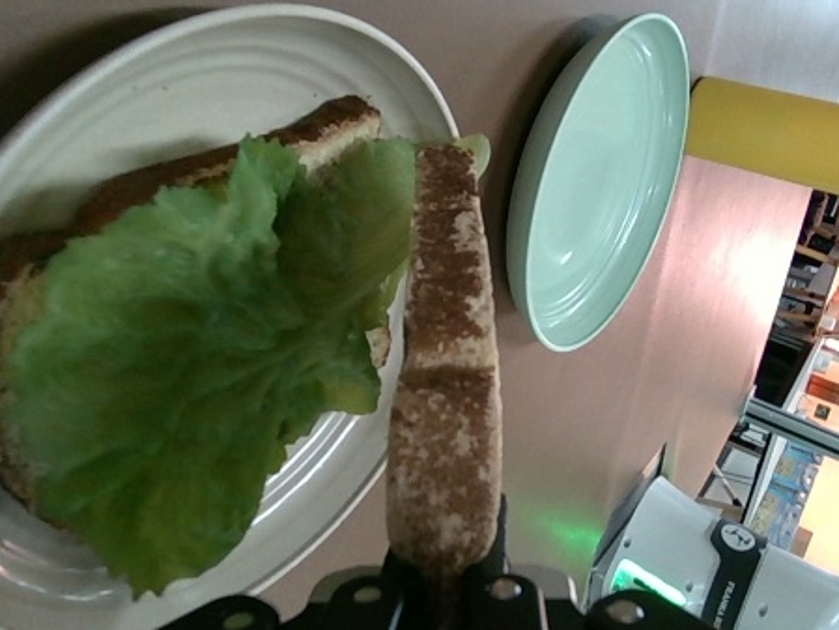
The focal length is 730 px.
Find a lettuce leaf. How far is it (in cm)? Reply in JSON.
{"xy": [197, 346], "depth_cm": 17.5}
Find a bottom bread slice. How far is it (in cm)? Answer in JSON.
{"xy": [30, 283], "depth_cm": 15.9}
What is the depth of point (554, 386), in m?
0.52
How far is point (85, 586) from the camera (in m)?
0.21
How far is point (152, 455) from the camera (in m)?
0.17
